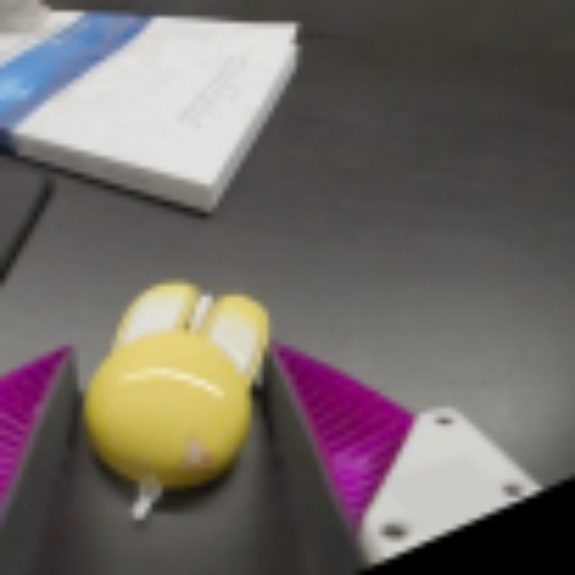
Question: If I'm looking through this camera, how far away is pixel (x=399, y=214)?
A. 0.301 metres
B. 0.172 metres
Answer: A.

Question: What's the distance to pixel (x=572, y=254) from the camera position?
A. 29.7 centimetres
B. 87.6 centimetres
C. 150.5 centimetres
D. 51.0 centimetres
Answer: A.

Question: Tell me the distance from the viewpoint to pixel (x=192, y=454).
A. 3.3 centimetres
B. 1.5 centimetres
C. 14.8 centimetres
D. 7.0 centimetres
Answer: C.

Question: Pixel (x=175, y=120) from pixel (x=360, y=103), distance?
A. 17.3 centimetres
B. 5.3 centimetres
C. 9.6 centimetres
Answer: A.

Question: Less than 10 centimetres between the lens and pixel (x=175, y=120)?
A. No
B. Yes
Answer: A.

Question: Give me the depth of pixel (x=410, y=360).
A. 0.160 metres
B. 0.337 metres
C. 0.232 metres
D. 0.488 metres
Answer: C.

